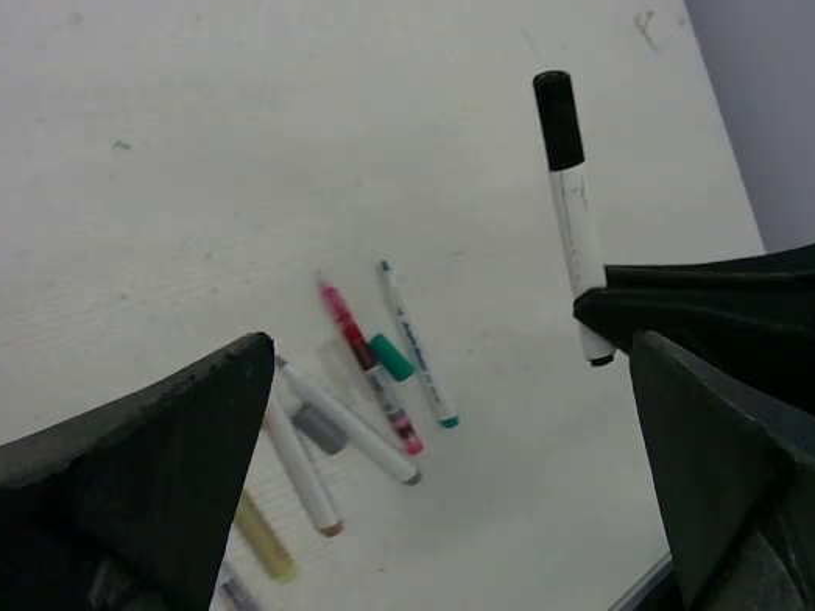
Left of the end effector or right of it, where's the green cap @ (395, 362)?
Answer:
Left.
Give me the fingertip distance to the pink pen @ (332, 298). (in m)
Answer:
0.219 metres.
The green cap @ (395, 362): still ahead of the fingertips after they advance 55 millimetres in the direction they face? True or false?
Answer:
True.
